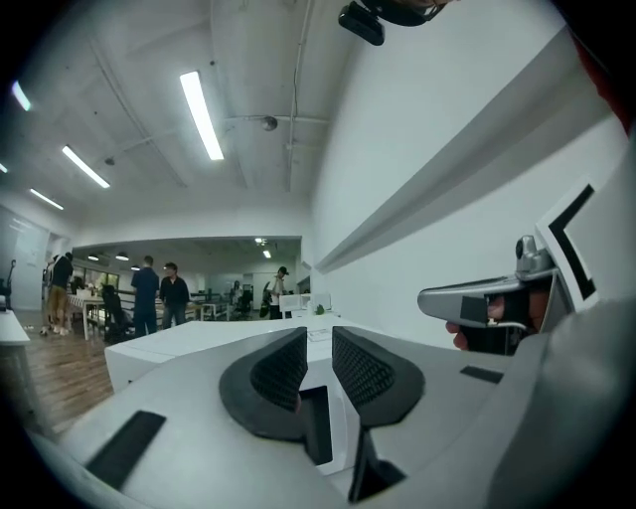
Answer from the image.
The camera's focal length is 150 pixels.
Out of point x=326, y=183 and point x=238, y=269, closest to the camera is point x=326, y=183.
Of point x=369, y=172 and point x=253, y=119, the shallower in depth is point x=369, y=172.
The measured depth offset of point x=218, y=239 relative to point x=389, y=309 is six feet.
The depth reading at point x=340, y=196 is four feet.
